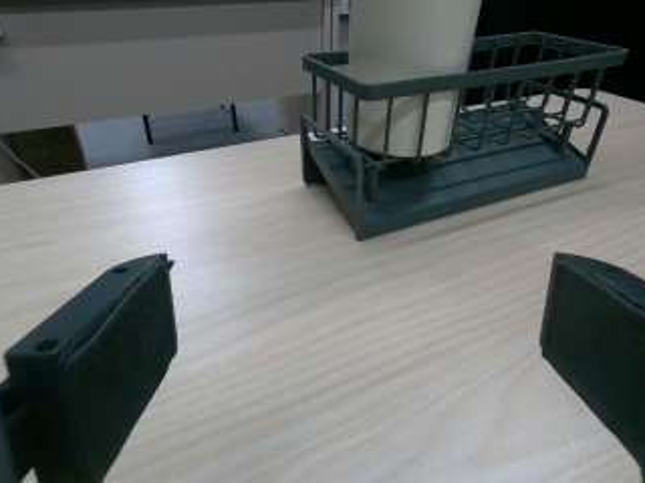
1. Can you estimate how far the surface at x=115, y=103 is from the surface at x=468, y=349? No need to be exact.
150 centimeters
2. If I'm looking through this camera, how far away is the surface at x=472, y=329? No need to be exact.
24 centimeters
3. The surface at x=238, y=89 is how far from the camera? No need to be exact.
155 centimeters
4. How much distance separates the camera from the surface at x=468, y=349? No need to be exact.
22 centimeters
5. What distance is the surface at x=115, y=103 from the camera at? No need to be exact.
142 centimeters
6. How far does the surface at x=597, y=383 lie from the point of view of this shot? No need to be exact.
8 centimeters
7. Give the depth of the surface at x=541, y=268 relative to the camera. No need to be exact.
28 centimeters
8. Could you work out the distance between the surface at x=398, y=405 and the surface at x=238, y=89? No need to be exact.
153 centimeters
